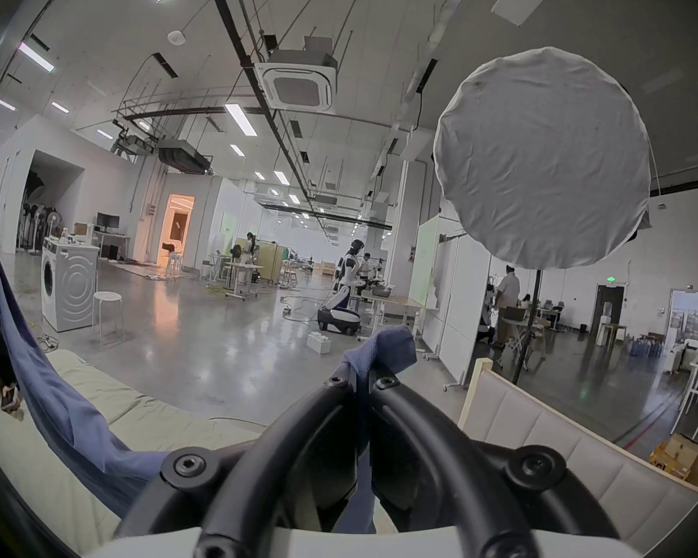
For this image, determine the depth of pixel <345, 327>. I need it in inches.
153.7in
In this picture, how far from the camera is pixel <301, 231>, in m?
6.874m
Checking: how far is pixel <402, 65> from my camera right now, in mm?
3227mm
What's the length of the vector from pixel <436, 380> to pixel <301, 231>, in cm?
553.3cm
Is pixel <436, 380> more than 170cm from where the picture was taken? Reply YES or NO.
YES
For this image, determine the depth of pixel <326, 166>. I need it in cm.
721.2cm
